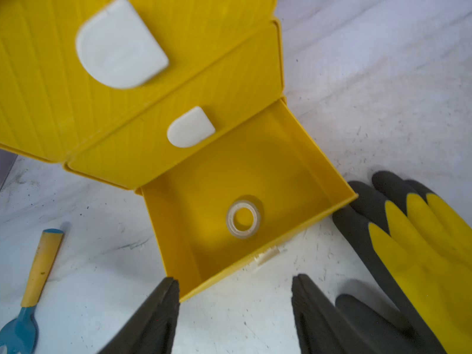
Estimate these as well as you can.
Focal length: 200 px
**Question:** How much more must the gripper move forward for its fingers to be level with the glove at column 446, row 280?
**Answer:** 1.7 inches

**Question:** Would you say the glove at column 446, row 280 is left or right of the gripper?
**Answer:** Right

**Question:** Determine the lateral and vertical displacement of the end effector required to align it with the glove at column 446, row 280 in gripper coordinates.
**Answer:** 6.6 inches to the right and 2.1 inches down

